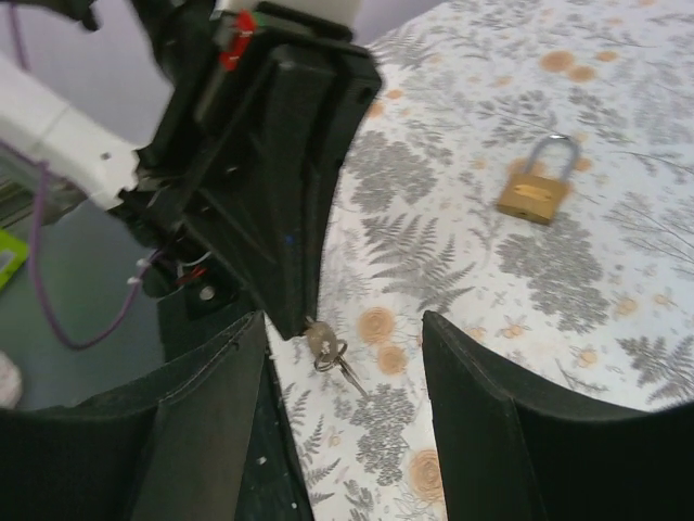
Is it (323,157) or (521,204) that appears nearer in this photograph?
(323,157)

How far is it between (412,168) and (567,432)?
0.50 m

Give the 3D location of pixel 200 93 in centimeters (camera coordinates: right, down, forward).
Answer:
(-5.6, -6.5, 16.1)

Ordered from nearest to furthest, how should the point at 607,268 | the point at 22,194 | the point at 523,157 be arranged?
the point at 607,268 → the point at 523,157 → the point at 22,194

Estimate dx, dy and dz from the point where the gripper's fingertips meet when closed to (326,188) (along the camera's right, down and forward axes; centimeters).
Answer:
(-0.8, -5.3, 3.7)

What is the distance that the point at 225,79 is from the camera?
0.484 ft

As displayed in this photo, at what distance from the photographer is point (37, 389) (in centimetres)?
55.5

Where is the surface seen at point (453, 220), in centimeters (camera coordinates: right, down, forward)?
(11.7, -4.9, 46.7)

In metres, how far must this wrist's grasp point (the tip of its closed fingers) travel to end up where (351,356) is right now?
0.29

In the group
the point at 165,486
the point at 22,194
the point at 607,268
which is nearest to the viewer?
the point at 165,486

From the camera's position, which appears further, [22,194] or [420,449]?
[22,194]

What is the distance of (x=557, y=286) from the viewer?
39.4 centimetres

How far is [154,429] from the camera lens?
63mm

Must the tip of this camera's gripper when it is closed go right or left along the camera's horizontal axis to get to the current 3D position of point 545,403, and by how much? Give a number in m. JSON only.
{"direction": "right", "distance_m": 0.035}

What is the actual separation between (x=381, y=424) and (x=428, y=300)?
5.08 inches

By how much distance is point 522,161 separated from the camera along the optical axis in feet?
1.56

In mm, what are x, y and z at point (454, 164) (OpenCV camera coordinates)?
(128, -120, 506)

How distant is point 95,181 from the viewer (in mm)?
416

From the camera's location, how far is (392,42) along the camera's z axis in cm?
67.2

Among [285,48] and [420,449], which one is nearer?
[285,48]

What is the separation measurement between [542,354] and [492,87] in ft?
1.17

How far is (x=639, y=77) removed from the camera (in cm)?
48.1

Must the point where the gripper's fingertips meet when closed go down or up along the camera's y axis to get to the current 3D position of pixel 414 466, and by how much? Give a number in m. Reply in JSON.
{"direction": "down", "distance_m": 0.150}

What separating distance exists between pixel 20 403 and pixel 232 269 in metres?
0.54

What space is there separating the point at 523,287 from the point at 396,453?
0.19m

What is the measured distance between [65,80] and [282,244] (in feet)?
2.19

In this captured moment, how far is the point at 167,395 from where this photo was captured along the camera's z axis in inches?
2.94
